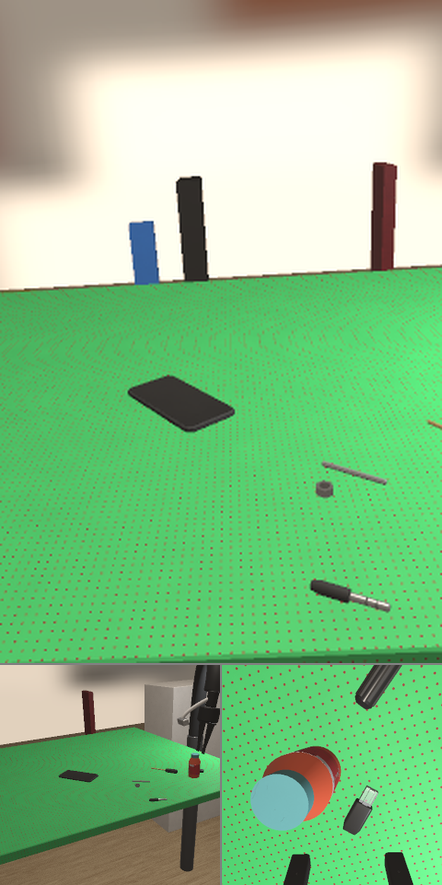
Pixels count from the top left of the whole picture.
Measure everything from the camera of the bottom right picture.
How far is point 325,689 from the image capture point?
19.4 cm

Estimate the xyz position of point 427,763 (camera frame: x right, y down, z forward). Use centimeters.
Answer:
(8.3, -1.0, 19.3)

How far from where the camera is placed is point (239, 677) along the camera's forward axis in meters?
0.202

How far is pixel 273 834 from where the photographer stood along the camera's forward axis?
22.6cm

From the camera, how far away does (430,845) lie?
0.206 meters

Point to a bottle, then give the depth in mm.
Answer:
[296,787], 114 mm

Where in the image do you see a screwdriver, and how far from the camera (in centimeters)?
(386,667), 16.8 centimeters

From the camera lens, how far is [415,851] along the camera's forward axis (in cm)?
20.9

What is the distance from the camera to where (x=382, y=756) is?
0.646 ft

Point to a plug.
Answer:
(360, 811)

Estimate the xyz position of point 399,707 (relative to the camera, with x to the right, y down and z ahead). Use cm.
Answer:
(5.5, -5.5, 18.8)

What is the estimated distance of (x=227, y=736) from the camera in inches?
8.39

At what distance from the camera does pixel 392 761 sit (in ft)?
0.645
